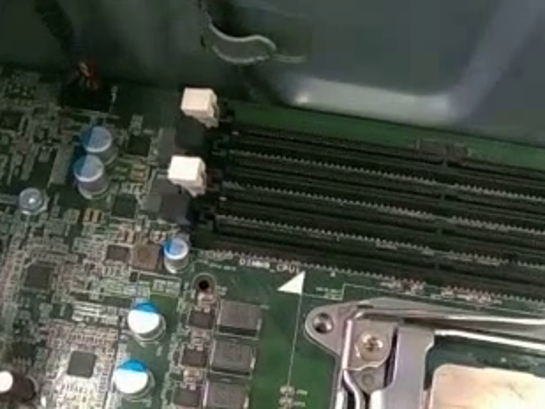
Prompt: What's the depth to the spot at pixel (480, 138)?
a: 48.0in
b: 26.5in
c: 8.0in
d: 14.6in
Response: c: 8.0in

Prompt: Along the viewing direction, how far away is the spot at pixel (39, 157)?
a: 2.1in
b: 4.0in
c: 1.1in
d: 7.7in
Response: d: 7.7in

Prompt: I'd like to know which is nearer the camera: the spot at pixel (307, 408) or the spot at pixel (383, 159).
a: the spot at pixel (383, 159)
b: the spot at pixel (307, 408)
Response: b: the spot at pixel (307, 408)

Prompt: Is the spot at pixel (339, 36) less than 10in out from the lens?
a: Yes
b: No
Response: a: Yes

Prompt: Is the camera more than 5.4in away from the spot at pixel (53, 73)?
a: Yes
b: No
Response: a: Yes

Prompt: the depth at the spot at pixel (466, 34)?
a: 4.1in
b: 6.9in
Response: b: 6.9in

